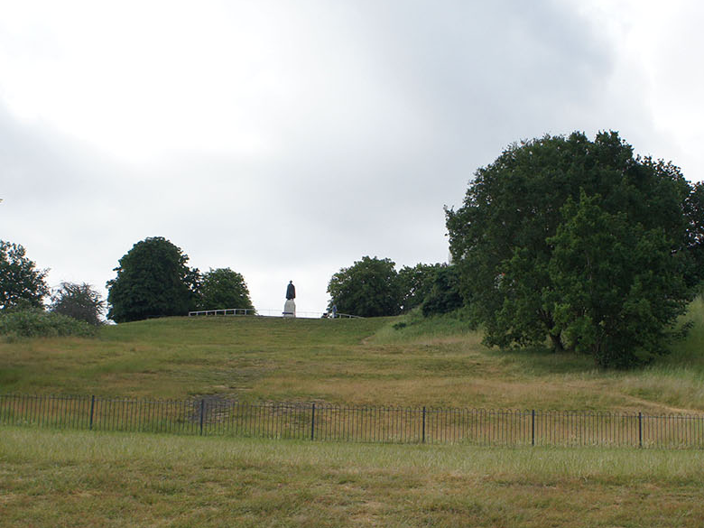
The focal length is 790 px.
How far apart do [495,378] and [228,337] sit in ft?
122

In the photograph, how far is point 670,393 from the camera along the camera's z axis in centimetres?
3162

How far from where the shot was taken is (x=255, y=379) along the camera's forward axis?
39839 millimetres

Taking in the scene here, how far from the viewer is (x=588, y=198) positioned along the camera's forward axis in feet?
139

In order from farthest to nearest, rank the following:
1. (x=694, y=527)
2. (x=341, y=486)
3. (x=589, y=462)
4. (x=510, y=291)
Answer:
(x=510, y=291) > (x=589, y=462) > (x=341, y=486) > (x=694, y=527)

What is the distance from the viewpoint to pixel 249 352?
174 feet

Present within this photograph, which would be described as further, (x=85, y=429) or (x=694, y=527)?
(x=85, y=429)

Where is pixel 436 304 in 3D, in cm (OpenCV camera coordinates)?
(825, 394, 7581)

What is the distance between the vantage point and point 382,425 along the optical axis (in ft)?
82.6

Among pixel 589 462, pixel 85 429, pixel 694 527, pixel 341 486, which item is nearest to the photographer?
pixel 694 527

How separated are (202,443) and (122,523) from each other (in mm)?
8473

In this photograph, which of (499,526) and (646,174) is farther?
(646,174)

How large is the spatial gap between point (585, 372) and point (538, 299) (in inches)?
221

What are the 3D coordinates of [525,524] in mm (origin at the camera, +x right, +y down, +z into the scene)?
(2417, 3625, 10712)

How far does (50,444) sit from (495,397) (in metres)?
19.2

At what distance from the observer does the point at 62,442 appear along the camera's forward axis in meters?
17.2

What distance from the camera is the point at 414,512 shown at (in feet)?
36.8

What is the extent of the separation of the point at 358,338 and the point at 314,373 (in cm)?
3236

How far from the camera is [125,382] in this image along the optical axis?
3757cm

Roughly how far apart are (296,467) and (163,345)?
49.6 m

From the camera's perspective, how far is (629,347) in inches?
1592

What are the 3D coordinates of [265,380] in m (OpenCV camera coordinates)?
(-4.11, 5.68, 38.96)

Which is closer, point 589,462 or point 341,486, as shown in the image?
point 341,486
